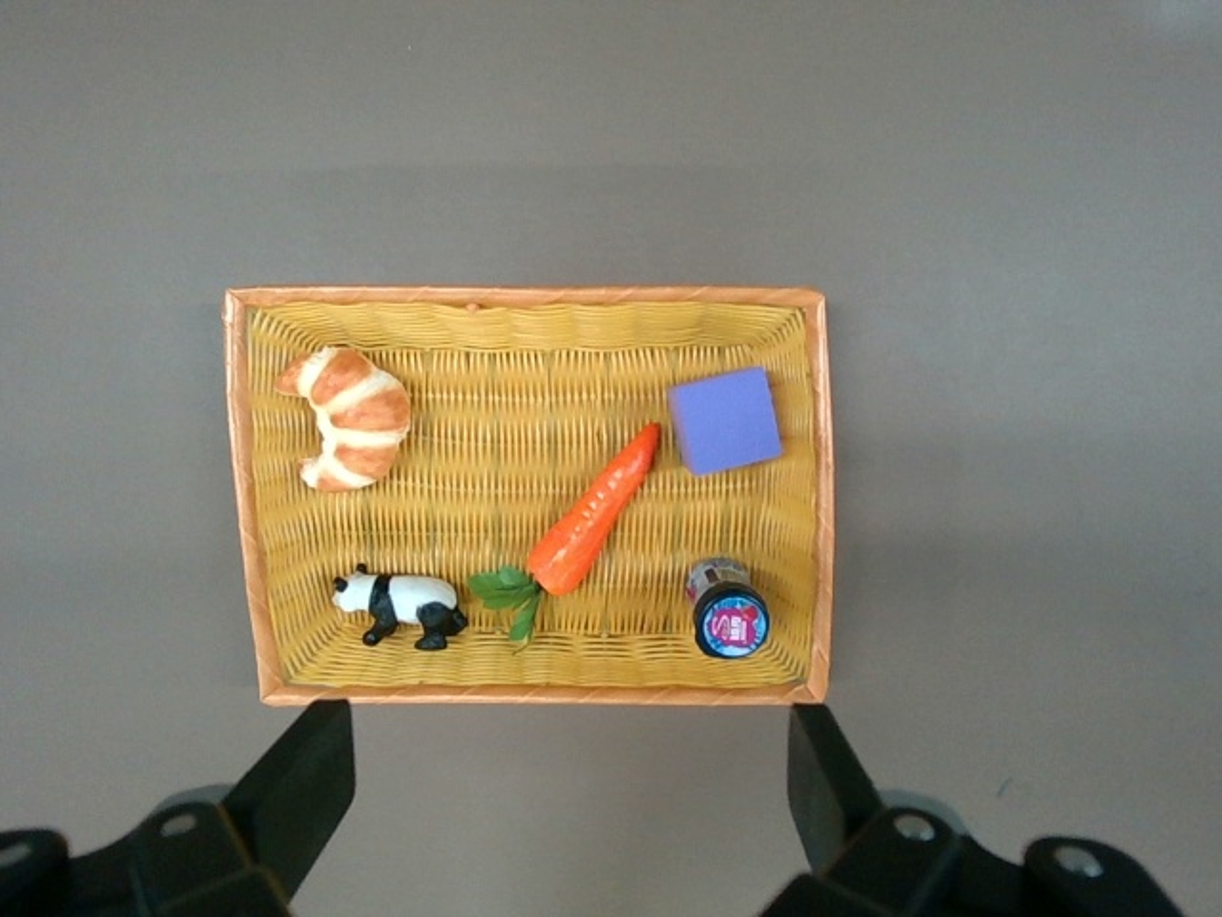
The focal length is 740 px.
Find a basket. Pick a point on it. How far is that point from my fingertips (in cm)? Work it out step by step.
Where the fingertips would meet: at (570, 746), depth ~ 16.4 cm
Basket: at (531, 383), depth ~ 54.3 cm
Ahead = object depth - fingertip depth = 54.3 - 16.4 = 37.9 cm
Right of the fingertips ~ -5.2 cm
Down from the fingertips ~ -12.3 cm
Straight-line distance = sqrt(ahead**2 + right**2 + down**2) = sqrt(37.9**2 + (-5.2)**2 + (-12.3)**2) = 40.2 cm
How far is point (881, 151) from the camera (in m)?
0.53
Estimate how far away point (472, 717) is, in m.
0.58
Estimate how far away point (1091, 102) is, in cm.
52.9
